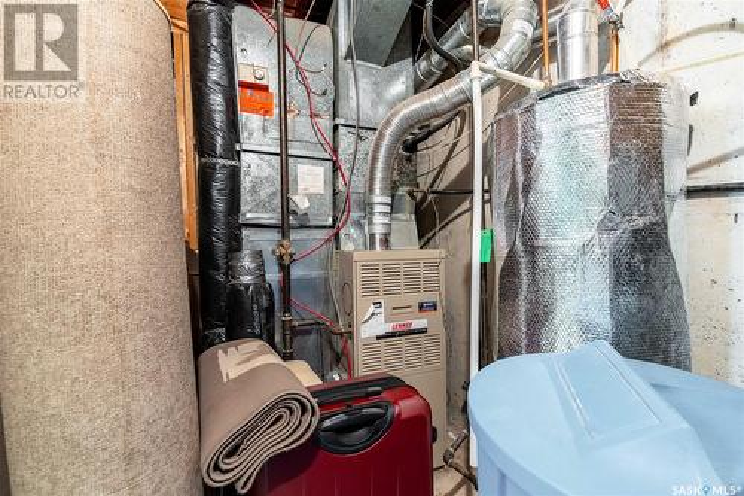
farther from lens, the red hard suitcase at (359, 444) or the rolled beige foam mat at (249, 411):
the red hard suitcase
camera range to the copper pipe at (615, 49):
119.2cm
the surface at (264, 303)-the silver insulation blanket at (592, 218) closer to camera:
the silver insulation blanket at (592, 218)
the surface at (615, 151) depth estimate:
98.2cm
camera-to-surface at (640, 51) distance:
132.0cm
